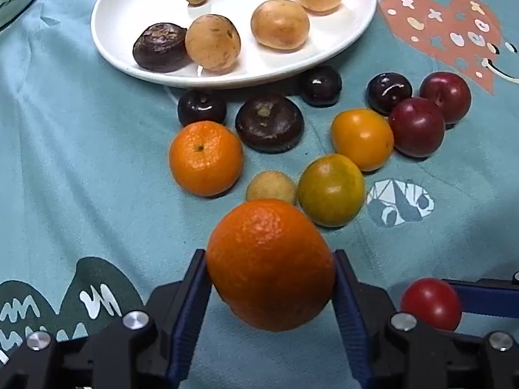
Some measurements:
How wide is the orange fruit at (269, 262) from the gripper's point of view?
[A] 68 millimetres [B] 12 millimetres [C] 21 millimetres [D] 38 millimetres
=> [D]
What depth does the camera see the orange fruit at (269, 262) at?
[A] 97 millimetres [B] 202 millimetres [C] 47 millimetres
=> [A]
